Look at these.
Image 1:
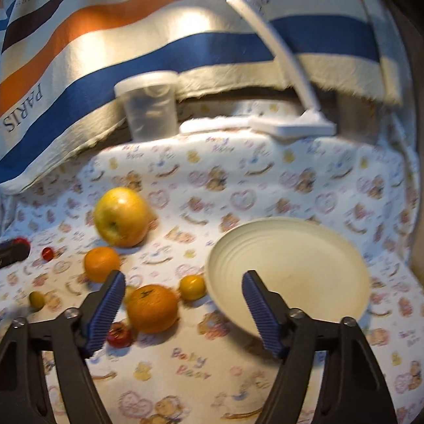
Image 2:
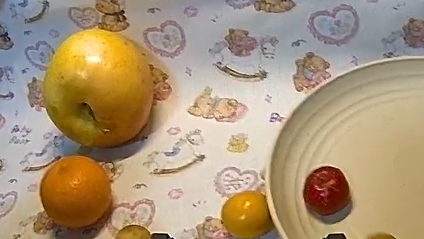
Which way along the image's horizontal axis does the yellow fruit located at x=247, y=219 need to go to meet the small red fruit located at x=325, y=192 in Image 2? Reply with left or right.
right
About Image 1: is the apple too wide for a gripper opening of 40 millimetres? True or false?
True
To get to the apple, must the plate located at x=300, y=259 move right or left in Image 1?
left
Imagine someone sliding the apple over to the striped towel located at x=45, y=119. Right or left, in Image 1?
left
